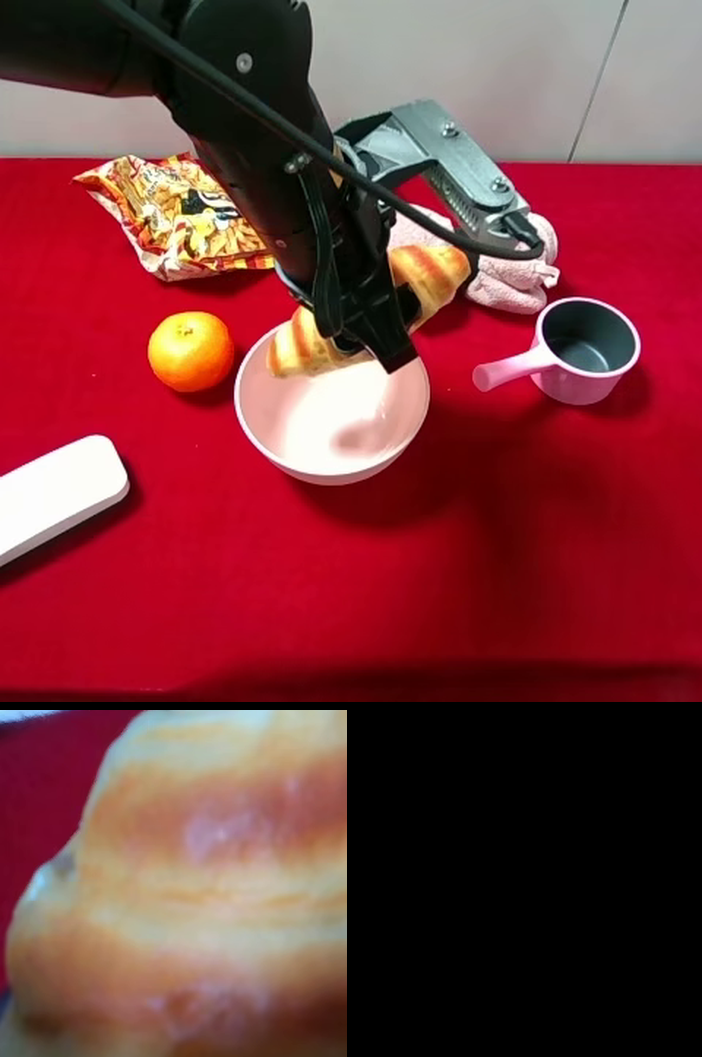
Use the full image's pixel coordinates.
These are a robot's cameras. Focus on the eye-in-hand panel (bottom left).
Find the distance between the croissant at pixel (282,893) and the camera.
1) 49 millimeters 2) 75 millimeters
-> 2) 75 millimeters
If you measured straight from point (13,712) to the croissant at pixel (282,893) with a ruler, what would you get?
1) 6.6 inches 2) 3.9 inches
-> 1) 6.6 inches
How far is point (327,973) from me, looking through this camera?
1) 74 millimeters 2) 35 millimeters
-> 1) 74 millimeters
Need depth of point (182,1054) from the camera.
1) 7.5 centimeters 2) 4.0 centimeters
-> 1) 7.5 centimeters
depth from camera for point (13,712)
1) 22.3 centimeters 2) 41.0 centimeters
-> 1) 22.3 centimeters
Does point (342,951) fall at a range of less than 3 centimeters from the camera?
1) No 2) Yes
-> 1) No
